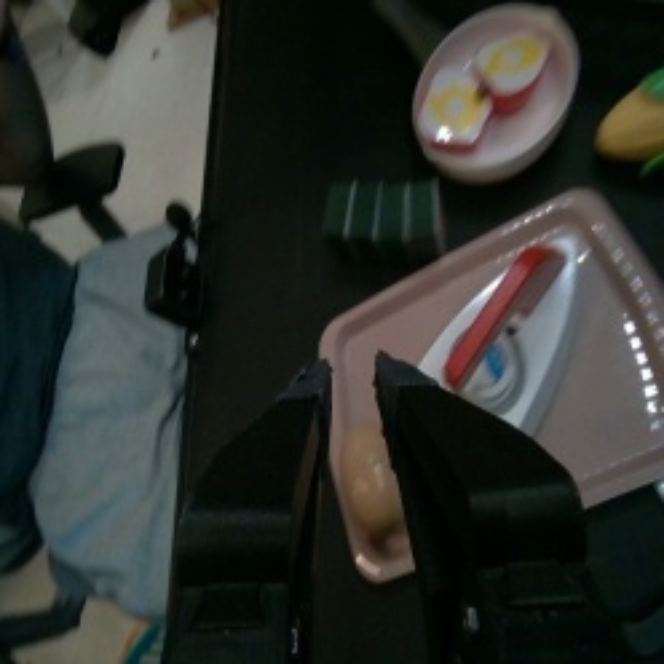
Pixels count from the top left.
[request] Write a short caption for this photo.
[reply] A robot gripper hovers over a pink tray and colourful toys on a dark table.
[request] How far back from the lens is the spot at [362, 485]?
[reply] About 26.1 centimeters
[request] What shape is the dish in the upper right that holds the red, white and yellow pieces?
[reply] It is a rounded, oval dish.
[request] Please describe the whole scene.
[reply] A black gripper reaches over a dark table that holds a pink tray with a toy iron and a rounded tan object on it. Nearby are a pale bowl with red, white and yellow pieces, a green striped block and a yellow toy with green leaves. On the left, past the table edge, are a light floor, some blue fabric and part of a dark chair.
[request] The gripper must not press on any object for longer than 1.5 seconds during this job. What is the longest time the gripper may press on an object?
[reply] 1.5 seconds
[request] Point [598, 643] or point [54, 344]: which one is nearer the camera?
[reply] Point [598, 643]
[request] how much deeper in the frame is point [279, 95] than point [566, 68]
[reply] About 16.9 centimeters
